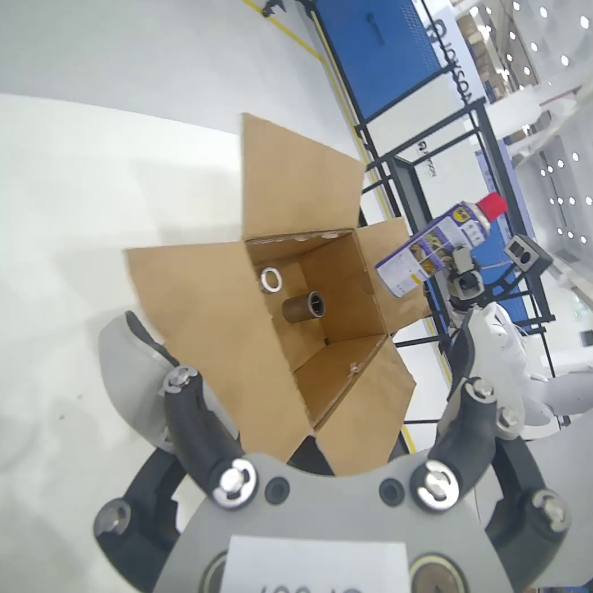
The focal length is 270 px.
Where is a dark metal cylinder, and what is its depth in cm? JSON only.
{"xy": [306, 306], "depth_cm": 50.0}
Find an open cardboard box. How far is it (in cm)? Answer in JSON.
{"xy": [217, 315], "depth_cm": 23.2}
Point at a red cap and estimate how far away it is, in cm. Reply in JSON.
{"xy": [492, 206], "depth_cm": 34.9}
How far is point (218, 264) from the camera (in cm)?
24.5
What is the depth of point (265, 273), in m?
0.50
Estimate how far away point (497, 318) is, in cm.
47.7
